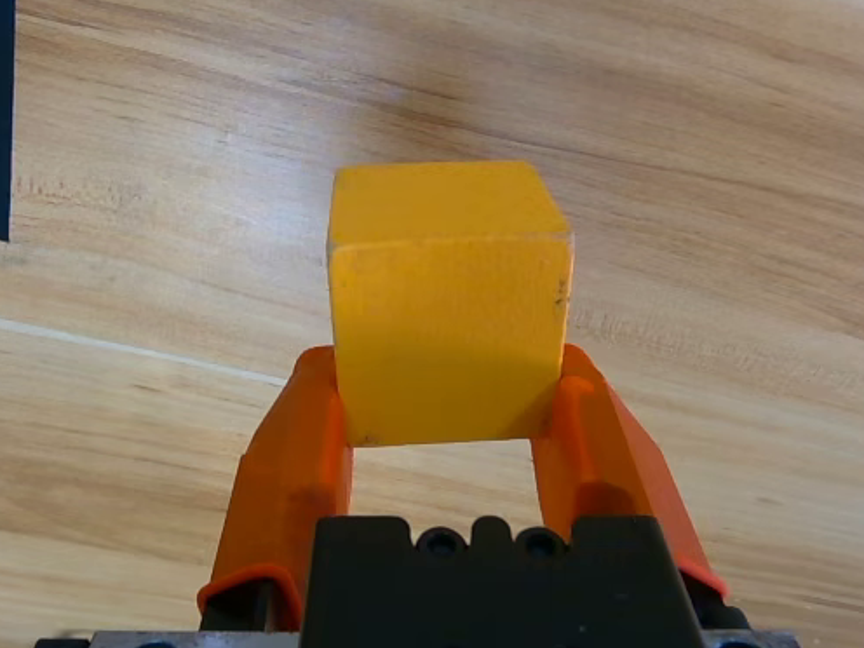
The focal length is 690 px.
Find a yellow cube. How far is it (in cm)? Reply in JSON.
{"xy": [450, 255], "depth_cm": 11.0}
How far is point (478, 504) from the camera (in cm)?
26.1
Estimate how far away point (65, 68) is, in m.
0.190
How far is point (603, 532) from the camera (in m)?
0.080
